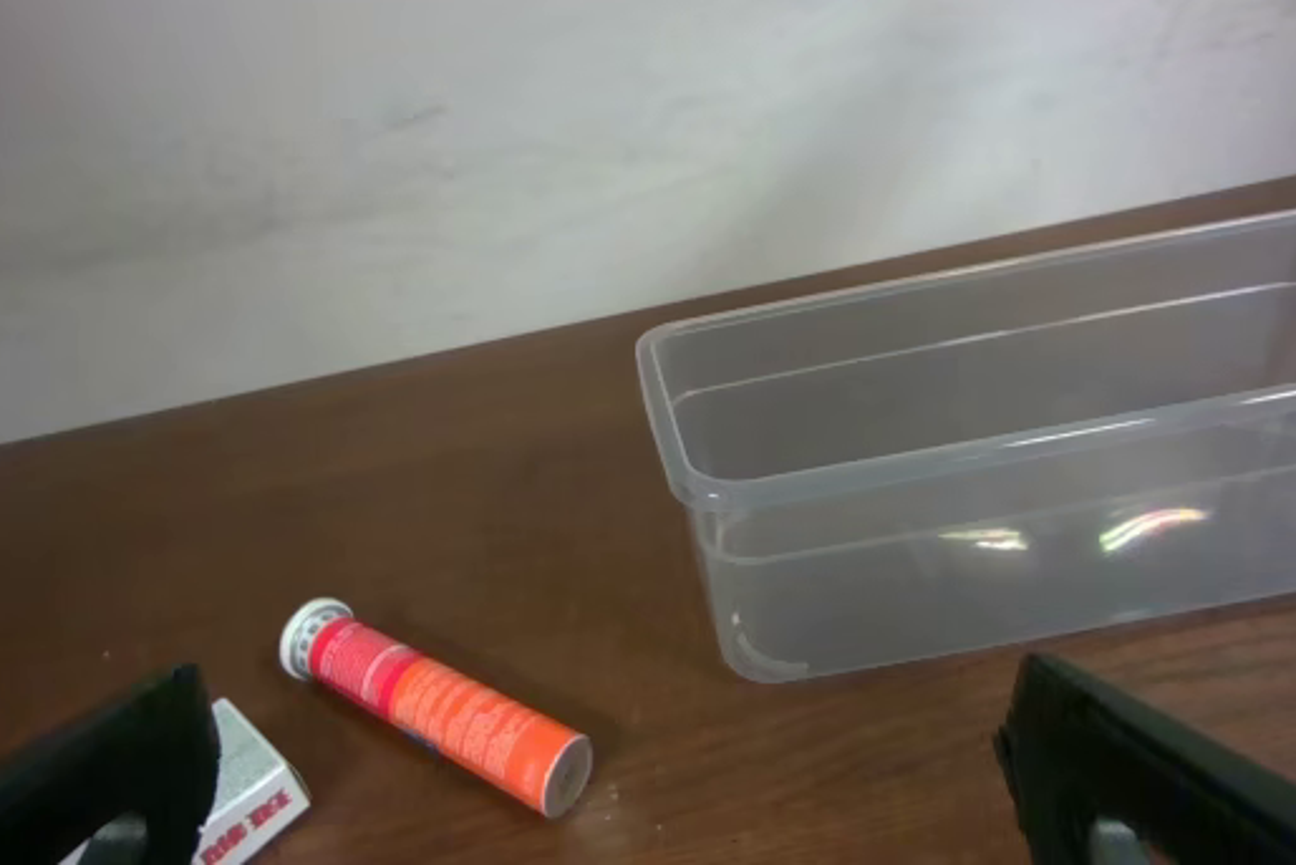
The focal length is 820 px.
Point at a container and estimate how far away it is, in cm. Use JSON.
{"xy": [1037, 447], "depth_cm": 24.7}
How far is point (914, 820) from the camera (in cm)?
24.9
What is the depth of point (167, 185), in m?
0.548
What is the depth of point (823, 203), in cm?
61.6
